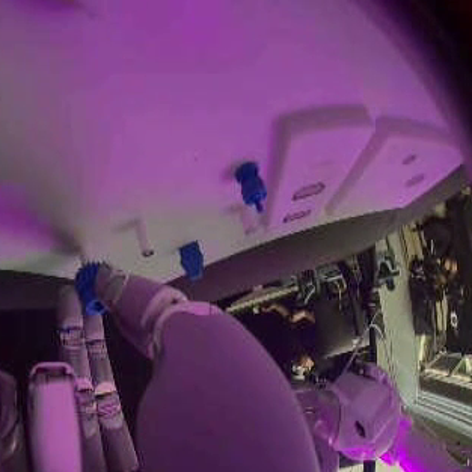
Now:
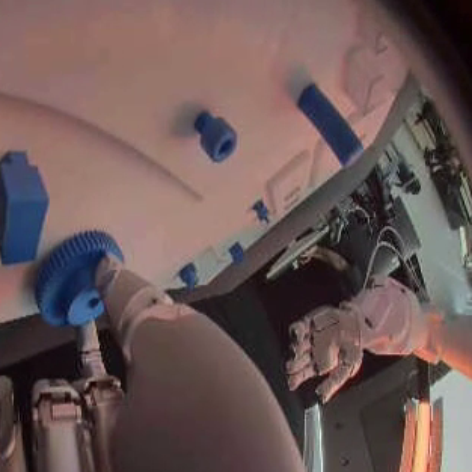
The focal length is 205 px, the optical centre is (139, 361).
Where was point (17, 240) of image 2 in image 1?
moved
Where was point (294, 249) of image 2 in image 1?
[259, 295]
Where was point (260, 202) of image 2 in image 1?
[253, 168]
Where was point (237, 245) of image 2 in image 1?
[194, 246]
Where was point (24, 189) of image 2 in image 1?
moved
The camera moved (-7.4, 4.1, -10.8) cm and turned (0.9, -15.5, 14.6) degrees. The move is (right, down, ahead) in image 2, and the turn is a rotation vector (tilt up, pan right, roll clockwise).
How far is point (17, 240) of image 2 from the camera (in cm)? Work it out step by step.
Same point in image 1: it moved, so can't triangulate
Depth by eye ~ 5.3 cm
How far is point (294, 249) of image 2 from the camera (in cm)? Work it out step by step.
Same point in image 1: (259, 295)
Lens distortion: too large to triangulate
Depth by eye ~ 120.3 cm
